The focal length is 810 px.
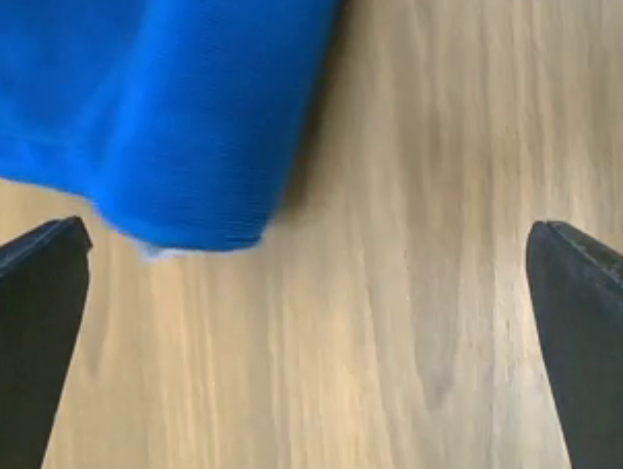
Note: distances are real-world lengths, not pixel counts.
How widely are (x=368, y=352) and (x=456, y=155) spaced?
0.067 metres

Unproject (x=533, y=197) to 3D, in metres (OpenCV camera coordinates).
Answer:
(0.060, -0.010, 0.216)

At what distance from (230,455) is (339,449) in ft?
0.141

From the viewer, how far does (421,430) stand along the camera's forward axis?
245mm

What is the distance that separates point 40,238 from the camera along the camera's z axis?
134mm

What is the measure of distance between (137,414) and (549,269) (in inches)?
7.86

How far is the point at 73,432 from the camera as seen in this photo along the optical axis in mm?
318

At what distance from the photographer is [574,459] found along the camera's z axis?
13.0 cm

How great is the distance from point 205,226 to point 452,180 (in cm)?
7.0

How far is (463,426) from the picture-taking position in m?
0.238

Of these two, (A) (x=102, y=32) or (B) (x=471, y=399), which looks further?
(A) (x=102, y=32)

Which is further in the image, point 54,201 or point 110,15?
point 54,201

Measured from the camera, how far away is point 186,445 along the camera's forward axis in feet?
0.955

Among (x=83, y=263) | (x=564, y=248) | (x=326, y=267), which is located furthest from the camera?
(x=326, y=267)

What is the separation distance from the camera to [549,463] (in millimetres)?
228

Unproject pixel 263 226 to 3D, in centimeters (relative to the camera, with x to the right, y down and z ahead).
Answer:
(-1.3, -0.3, 22.8)

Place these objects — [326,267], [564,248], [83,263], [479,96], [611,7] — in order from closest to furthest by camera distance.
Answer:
1. [564,248]
2. [83,263]
3. [611,7]
4. [479,96]
5. [326,267]

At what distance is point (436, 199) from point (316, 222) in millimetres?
40

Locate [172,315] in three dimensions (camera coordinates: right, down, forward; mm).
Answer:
(-48, 27, 284)

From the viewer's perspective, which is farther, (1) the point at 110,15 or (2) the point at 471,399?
(1) the point at 110,15

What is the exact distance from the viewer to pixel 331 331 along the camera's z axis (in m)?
0.254

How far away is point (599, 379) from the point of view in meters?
0.114

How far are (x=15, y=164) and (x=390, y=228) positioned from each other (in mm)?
143
